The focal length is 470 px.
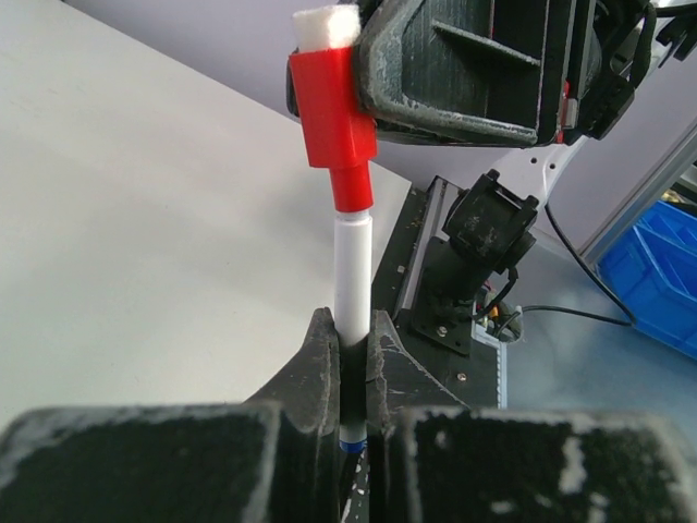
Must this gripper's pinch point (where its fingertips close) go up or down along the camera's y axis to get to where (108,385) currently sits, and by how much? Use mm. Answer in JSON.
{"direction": "down", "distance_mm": 68}

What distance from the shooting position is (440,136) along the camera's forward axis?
127 millimetres

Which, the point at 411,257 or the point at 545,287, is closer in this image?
the point at 411,257

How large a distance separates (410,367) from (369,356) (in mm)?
13

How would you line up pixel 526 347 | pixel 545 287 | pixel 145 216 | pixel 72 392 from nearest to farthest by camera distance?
pixel 72 392 < pixel 145 216 < pixel 526 347 < pixel 545 287

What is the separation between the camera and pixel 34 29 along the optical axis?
661mm

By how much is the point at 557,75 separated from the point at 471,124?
42mm

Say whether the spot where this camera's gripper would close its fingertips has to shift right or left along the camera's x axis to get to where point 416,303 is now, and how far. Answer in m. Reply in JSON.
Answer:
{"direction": "right", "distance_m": 0.072}

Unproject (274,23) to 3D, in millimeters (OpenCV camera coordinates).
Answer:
(-117, -381, 751)

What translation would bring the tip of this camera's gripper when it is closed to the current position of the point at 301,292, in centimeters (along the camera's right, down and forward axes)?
(-5.0, 1.3, 32.6)

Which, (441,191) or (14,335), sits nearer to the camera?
(14,335)

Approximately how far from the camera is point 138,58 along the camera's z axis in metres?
0.725

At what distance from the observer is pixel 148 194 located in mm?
496

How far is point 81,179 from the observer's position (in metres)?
0.474

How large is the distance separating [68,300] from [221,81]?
57.0 centimetres

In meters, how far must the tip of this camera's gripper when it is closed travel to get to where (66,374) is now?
0.269

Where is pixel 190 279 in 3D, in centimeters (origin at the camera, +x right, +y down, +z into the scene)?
(-14.4, 1.6, 43.1)

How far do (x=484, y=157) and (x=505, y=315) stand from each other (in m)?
0.334

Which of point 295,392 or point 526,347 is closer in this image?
point 295,392

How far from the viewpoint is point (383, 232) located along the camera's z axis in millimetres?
627

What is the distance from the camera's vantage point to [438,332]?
488 mm

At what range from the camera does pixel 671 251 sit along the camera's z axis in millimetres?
769

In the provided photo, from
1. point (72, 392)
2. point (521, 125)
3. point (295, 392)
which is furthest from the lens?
point (72, 392)

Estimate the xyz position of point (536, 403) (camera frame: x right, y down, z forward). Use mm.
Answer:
(198, 149, 483)

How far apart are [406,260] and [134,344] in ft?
1.119

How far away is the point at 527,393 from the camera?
0.488 m

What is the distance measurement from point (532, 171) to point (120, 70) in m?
0.582
